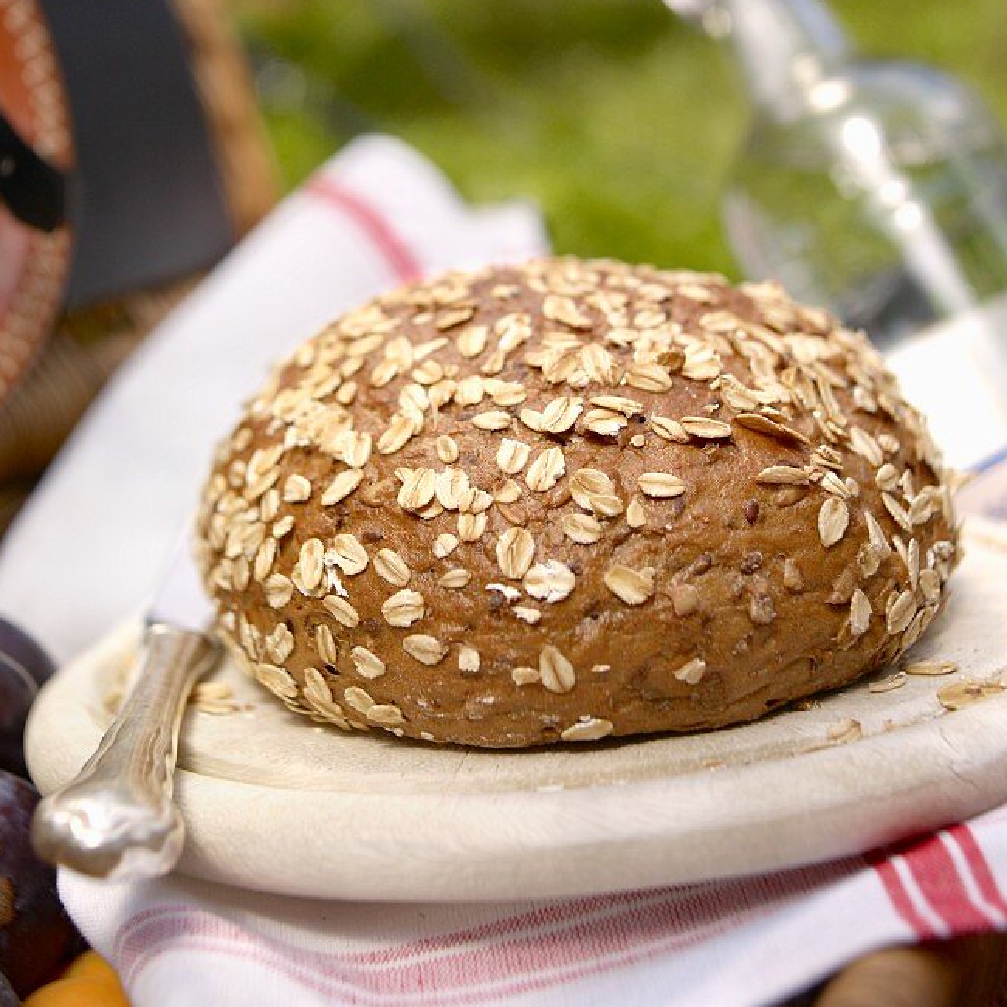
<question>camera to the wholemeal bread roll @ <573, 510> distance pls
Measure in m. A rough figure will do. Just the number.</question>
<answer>0.55</answer>
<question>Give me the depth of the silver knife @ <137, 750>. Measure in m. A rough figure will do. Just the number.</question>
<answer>0.53</answer>
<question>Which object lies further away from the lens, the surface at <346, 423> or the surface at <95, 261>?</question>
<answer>surface at <95, 261></answer>
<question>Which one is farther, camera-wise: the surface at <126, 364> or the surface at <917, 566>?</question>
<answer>surface at <126, 364></answer>
